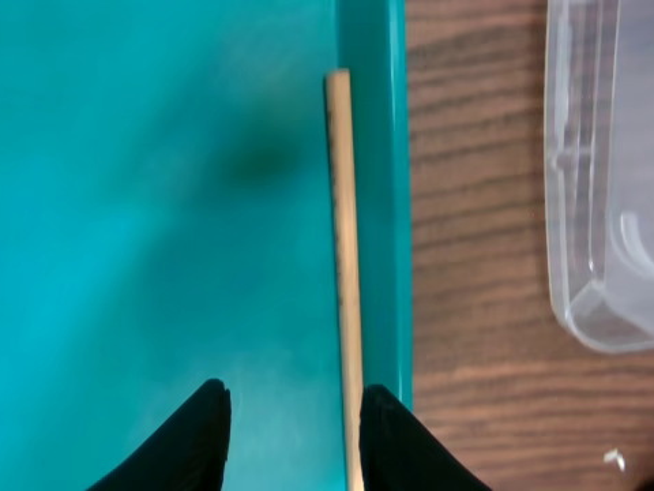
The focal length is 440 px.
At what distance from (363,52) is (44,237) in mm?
114

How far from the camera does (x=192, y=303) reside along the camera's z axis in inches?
5.77

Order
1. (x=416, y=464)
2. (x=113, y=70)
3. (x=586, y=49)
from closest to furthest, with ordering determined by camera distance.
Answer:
(x=416, y=464), (x=113, y=70), (x=586, y=49)

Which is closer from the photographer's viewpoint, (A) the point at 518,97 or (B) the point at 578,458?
(A) the point at 518,97

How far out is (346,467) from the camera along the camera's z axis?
0.170 metres

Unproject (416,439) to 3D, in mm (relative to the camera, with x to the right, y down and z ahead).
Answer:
(14, 30, 69)

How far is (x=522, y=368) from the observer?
17.4cm

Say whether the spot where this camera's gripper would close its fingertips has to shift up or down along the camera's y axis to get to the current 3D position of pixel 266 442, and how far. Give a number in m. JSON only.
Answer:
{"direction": "down", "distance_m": 0.039}

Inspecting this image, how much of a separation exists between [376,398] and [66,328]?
0.112 m

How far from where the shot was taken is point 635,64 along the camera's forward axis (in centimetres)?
15.2

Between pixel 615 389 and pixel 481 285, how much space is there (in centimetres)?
7.6

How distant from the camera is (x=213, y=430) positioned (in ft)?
0.250

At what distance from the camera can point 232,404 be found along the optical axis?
15.7 cm

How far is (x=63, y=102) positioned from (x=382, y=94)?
0.095m

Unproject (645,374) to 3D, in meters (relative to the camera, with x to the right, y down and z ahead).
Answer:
(0.126, 0.051, 0.184)

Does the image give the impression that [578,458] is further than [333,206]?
Yes

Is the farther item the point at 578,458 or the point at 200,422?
the point at 578,458

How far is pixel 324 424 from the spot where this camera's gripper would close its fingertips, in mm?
77

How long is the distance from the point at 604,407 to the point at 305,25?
18.4 cm

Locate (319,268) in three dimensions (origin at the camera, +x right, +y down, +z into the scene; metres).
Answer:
(-0.003, 0.008, 0.151)

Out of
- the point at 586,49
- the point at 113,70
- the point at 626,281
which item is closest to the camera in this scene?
the point at 113,70

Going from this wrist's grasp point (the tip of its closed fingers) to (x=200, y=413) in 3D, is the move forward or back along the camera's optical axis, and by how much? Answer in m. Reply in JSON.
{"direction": "back", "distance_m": 0.020}

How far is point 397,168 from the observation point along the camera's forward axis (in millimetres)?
133

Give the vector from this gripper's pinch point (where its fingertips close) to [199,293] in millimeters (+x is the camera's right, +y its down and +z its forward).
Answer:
(-35, -18, 51)

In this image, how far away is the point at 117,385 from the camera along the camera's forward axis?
5.86 inches

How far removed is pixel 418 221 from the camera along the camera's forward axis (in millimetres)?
153
